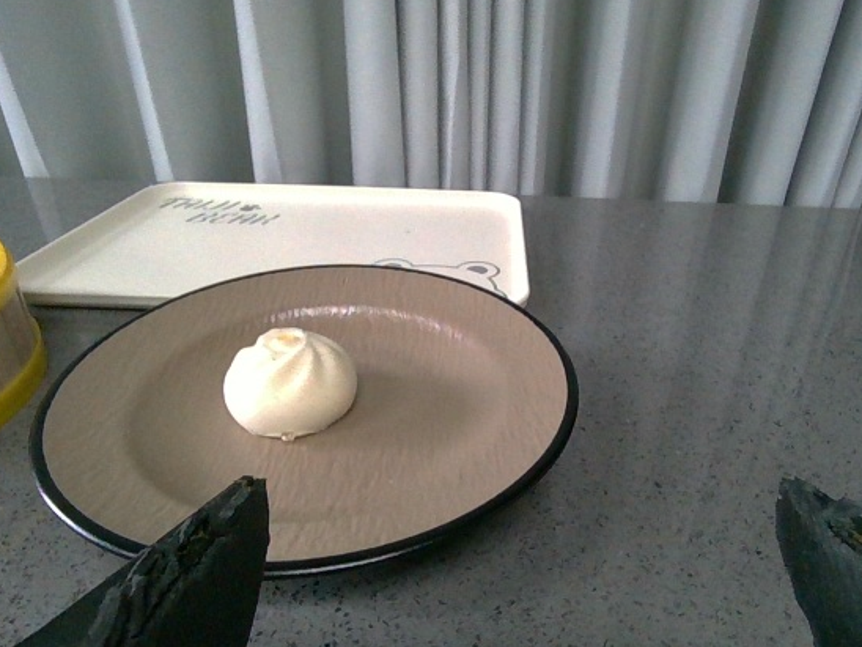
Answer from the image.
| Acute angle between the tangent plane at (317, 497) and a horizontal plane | 5° |
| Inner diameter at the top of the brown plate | 0.204 m |
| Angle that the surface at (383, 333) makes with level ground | 26° |
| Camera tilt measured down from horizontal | 27° |
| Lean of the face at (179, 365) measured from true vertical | 58° |
